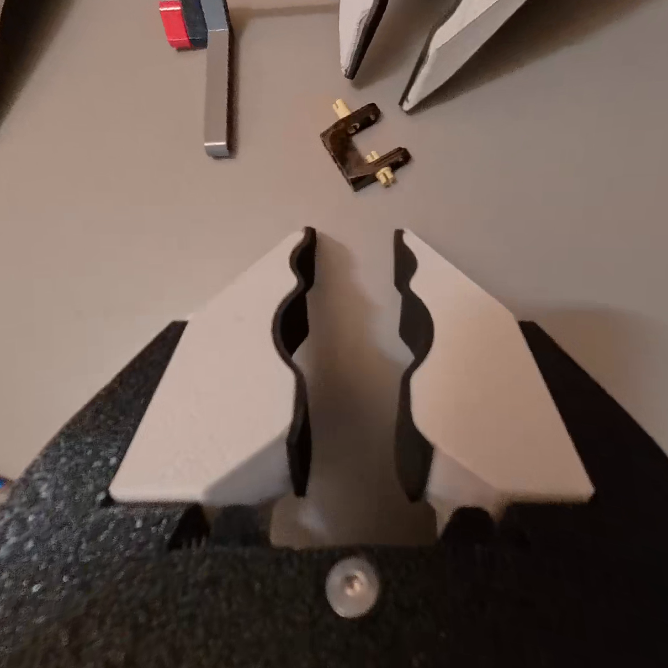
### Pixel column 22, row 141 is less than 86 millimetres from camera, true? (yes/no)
No

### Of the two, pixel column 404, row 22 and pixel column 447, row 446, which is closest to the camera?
Pixel column 447, row 446

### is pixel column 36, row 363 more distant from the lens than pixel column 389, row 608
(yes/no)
Yes

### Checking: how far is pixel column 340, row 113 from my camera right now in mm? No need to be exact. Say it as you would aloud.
One hundred fifty-three millimetres

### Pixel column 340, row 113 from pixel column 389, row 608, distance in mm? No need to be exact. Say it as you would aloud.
One hundred fifty millimetres

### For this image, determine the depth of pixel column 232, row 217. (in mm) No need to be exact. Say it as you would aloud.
One hundred fifty-seven millimetres

